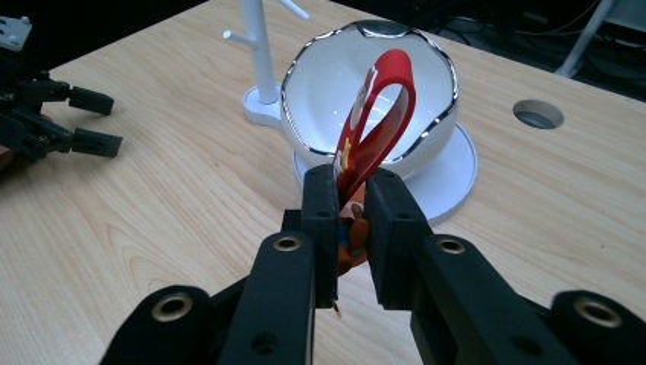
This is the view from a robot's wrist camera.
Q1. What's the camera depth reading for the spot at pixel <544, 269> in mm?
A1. 243 millimeters

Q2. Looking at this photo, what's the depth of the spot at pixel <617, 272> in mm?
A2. 239 millimeters

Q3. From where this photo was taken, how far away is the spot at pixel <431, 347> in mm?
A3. 67 millimeters

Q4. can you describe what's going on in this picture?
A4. a black robot gripper is holding something with a red strap loop over a wooden table, with a white bowl just behind it and another gripper off to the left.

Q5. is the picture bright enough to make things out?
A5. yeah, the table is evenly lit and things are clear enough, though the background is pretty dark.

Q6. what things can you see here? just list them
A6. gripper, red strap loop, white bowl, white stand, wooden table

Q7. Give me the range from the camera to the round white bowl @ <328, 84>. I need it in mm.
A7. 304 millimeters

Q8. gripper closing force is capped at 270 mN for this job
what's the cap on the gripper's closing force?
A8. it's capped at 270 mN.

